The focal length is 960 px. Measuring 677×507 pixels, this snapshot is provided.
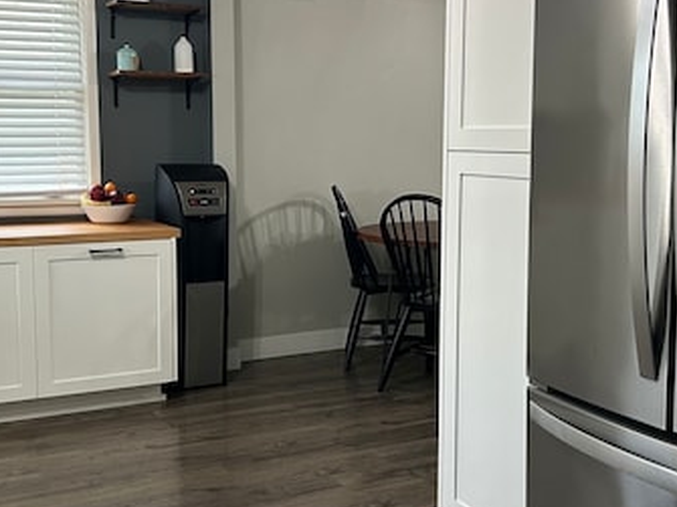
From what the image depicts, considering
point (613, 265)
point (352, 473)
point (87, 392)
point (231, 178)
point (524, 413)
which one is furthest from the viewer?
point (231, 178)

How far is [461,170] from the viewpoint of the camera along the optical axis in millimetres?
2826

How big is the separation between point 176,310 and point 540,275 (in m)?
2.76

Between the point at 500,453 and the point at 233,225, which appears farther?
the point at 233,225

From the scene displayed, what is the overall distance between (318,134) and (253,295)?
1.00m

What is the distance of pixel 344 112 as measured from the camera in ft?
18.5

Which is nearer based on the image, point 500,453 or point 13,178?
point 500,453

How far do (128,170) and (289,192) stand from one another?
96 cm

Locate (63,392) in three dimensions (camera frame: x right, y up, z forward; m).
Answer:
(-1.22, -0.62, 4.28)

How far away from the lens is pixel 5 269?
4125 mm

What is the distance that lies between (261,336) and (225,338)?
0.69 meters

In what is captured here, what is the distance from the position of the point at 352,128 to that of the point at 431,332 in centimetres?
133

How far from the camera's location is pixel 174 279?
14.8 feet

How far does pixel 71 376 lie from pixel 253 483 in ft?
4.06

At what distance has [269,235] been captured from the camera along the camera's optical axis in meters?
5.49

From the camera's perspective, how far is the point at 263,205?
5.44 metres

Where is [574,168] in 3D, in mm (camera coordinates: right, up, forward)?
(495, 178, 2009)

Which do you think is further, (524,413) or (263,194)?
(263,194)

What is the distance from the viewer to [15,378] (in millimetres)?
4175

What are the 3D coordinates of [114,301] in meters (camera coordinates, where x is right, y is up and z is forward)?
(-1.02, -0.22, 4.38)

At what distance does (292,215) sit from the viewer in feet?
18.2

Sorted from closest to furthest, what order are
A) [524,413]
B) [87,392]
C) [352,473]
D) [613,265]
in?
[613,265] → [524,413] → [352,473] → [87,392]

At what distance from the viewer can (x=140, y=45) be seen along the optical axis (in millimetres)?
4949
